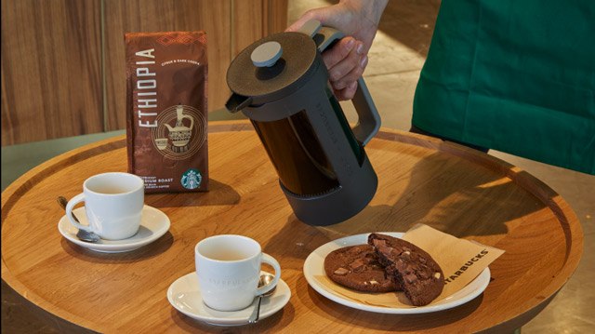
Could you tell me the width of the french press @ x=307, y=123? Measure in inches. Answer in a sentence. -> The french press @ x=307, y=123 has a width of 5.4 in.
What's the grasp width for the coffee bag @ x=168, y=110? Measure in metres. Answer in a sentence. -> The coffee bag @ x=168, y=110 is approximately 0.103 m in width.
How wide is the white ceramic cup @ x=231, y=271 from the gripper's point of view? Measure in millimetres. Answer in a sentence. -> The physical width of the white ceramic cup @ x=231, y=271 comes out to 81 mm.
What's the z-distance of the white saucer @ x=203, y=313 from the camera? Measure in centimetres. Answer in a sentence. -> The camera sees the white saucer @ x=203, y=313 at a depth of 104.0 cm.
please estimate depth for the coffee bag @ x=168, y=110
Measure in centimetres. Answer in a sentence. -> From the lens, the coffee bag @ x=168, y=110 is about 131.6 cm away.
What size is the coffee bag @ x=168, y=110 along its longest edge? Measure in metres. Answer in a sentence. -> Judging from the image, the coffee bag @ x=168, y=110 is about 0.206 m long.
